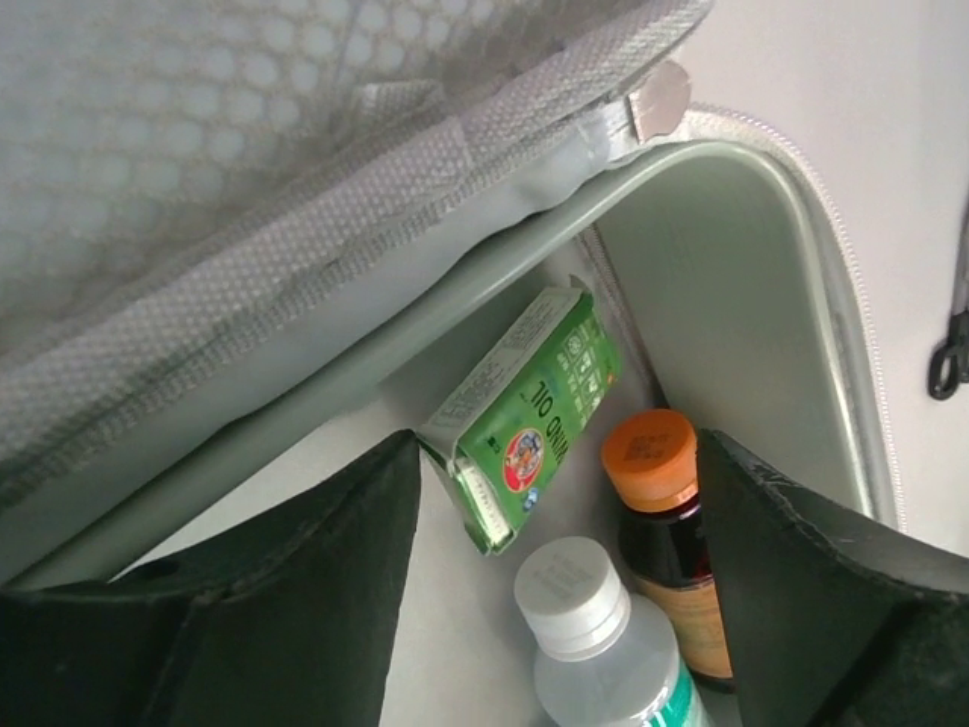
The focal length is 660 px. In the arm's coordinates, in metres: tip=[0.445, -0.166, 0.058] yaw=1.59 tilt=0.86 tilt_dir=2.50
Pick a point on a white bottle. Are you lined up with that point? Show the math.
White bottle: pixel (612, 677)
Going straight down, the gripper lands at: (540, 436)
Offset right in the image ≈ 0.024 m
Offset up in the image ≈ -0.076 m
Image right, in the arm's axes = (cos(yaw), sin(yaw)) = (cos(1.59), sin(1.59)) = (-0.019, 1.000)
Image up, in the arm's axes = (-sin(yaw), cos(yaw)) = (-1.000, -0.019)
Move = offset right × image right + offset up × image up = 0.024 × (-0.019, 1.000) + (-0.076) × (-1.000, -0.019) = (0.076, 0.025) m
Goal = tip + move = (0.445, -0.166) + (0.076, 0.025) = (0.521, -0.141) m
Distance to move = √(0.076² + 0.025²) = 0.080 m
Lined up (within 0.02 m)? 0.080 ≥ 0.02, so no
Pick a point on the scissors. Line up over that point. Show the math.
Scissors: pixel (960, 355)
Going straight down, the gripper lands at: (540, 436)
Offset right in the image ≈ 0.311 m
Offset up in the image ≈ -0.027 m (measured in the arm's xy plane; from this camera angle, the point appears above the landing spot)
Image right, in the arm's axes = (cos(yaw), sin(yaw)) = (cos(1.59), sin(1.59)) = (-0.019, 1.000)
Image up, in the arm's axes = (-sin(yaw), cos(yaw)) = (-1.000, -0.019)
Move = offset right × image right + offset up × image up = 0.311 × (-0.019, 1.000) + (-0.027) × (-1.000, -0.019) = (0.021, 0.312) m
Goal = tip + move = (0.445, -0.166) + (0.021, 0.312) = (0.466, 0.146) m
Distance to move = √(0.021² + 0.312²) = 0.313 m
Lined up before moving (within 0.02 m)? 0.313 ≥ 0.02, so no
